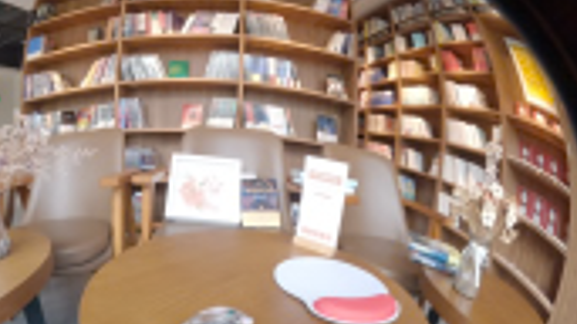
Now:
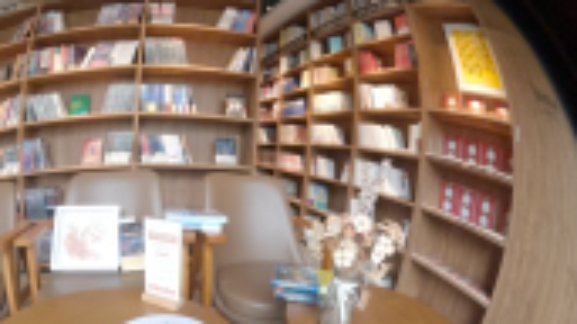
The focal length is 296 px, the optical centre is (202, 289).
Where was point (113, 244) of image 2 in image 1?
[233, 198]
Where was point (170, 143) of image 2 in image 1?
[274, 115]
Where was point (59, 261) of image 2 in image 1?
[174, 208]
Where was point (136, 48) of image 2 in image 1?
[237, 20]
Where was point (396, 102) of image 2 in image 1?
[479, 103]
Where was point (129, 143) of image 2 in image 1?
[234, 110]
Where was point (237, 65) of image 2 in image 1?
[336, 48]
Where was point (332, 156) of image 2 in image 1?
[420, 149]
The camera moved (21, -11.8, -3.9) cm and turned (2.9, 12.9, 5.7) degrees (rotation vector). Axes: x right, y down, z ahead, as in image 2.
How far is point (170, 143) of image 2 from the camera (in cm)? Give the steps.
Match in image 1: (274, 115)
Lens distortion: too large to triangulate
Depth by eye ~ 196.0 cm
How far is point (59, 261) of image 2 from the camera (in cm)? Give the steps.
Match in image 1: (174, 208)
Lens distortion: too large to triangulate
Depth by eye ~ 113.8 cm
